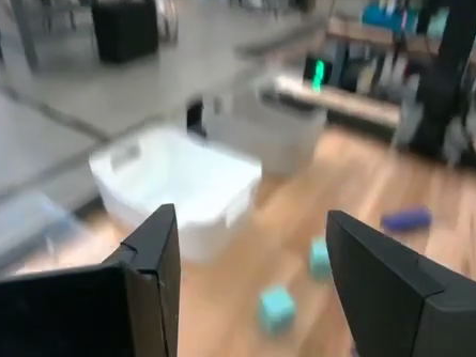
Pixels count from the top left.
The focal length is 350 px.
<question>Does nudging the purple block seen at [408, 219] toward the left edge of the picture mean closing in on the teal block seen at [276, 303] sideways?</question>
<answer>yes</answer>
<question>Suppose you trimmed away the right half of the picture. Would most of the purple block seen at [408, 219] remain?</question>
<answer>no</answer>
<question>If this photo were flipped upside down, would the purple block seen at [408, 219] appear below the teal block seen at [276, 303]?</question>
<answer>yes</answer>
